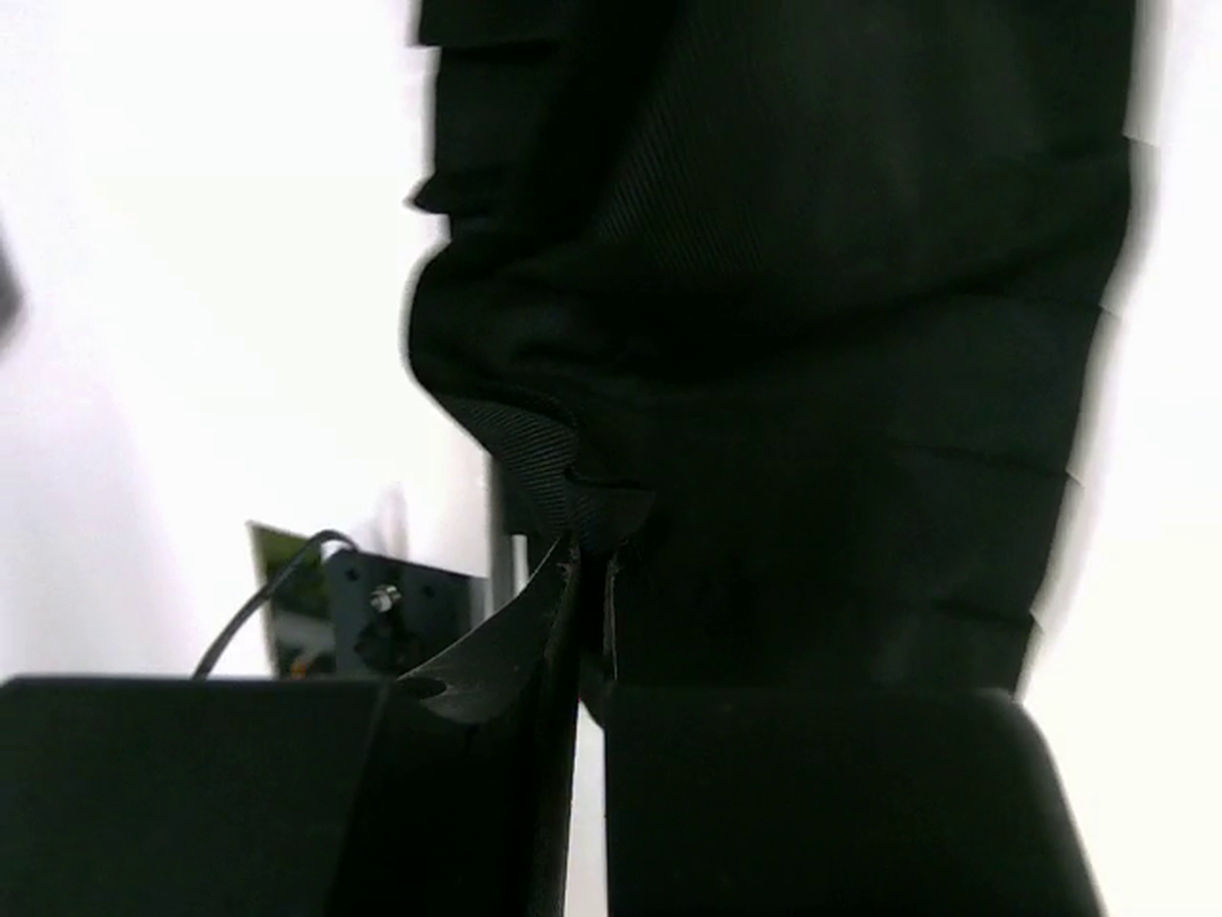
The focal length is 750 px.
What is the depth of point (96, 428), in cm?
37.1
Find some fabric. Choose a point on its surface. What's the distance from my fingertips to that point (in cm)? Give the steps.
Where the fingertips would meet: pixel (598, 549), depth ~ 14.9 cm
Fabric: pixel (783, 249), depth ~ 22.9 cm
Forward = object depth - fingertip depth = 22.9 - 14.9 = 8.0 cm
Right of the fingertips ~ 5.3 cm
Down from the fingertips ~ -8.1 cm
Total distance = sqrt(forward**2 + right**2 + down**2) = sqrt(8.0**2 + 5.3**2 + (-8.1)**2) = 12.6 cm
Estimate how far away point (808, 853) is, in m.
0.03
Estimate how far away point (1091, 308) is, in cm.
22.4
